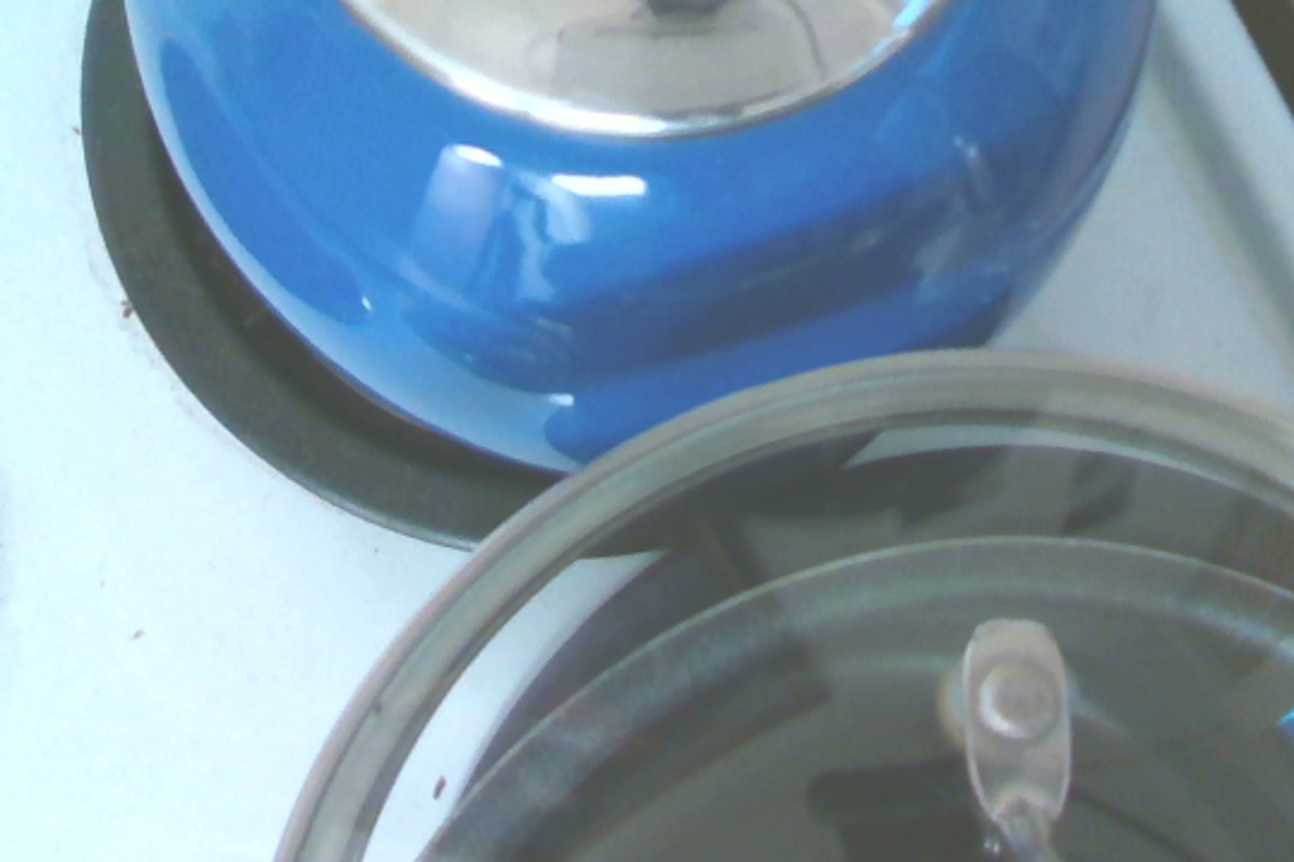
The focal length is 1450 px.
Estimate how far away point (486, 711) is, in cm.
28.5
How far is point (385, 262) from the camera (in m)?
0.199
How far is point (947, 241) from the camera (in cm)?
20.2
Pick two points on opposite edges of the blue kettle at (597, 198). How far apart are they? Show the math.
Physical size ≈ 13.0 cm
Edges: (193, 198), (1091, 198)
Size in pixels = 1091 − 193 = 898 px
